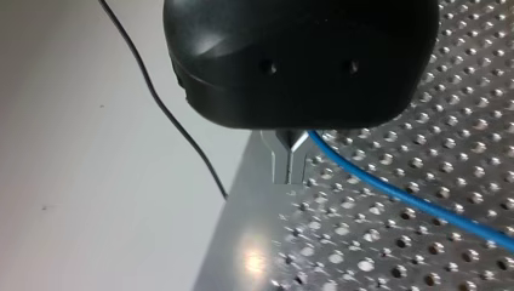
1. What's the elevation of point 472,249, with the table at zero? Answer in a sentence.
Its height is 0 mm.
